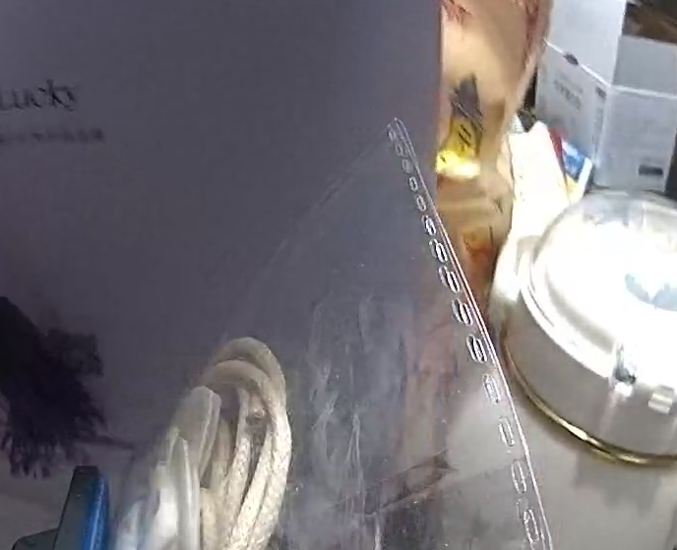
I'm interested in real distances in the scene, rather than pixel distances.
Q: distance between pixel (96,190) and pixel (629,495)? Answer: 17 centimetres
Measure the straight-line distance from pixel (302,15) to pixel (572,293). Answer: 10 centimetres
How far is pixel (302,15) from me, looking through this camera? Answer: 14 centimetres
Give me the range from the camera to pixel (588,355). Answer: 14 centimetres
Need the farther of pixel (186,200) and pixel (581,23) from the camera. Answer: pixel (581,23)
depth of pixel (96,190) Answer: 16 centimetres
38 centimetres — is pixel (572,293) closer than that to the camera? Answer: yes
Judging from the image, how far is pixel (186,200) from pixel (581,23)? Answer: 57 centimetres
